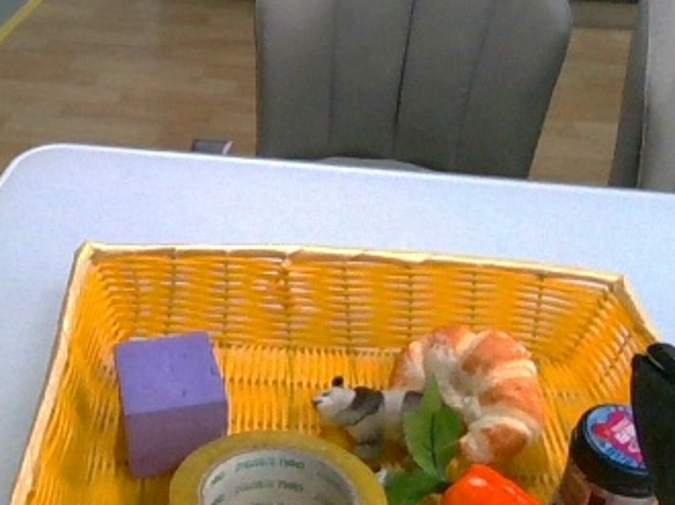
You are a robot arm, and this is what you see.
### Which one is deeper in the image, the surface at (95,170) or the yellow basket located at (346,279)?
the surface at (95,170)

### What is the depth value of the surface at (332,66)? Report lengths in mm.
approx. 1090 millimetres

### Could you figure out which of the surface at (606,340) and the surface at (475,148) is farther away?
the surface at (475,148)

